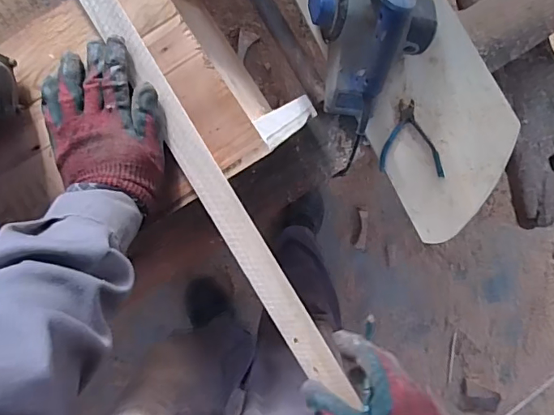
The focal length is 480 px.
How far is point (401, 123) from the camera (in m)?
0.78
